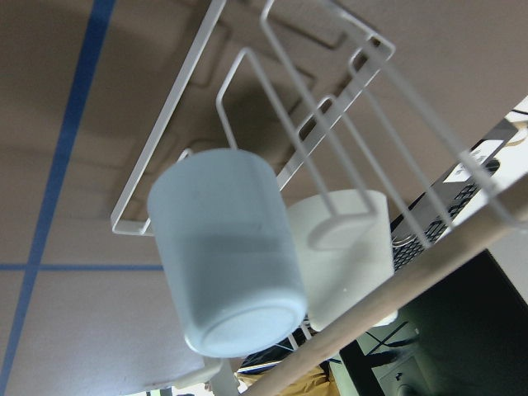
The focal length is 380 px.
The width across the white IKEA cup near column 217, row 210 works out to 6.0 centimeters.
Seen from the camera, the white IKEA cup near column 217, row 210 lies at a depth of 16.8 centimeters.
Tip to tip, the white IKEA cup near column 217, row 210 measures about 10.0 centimeters.
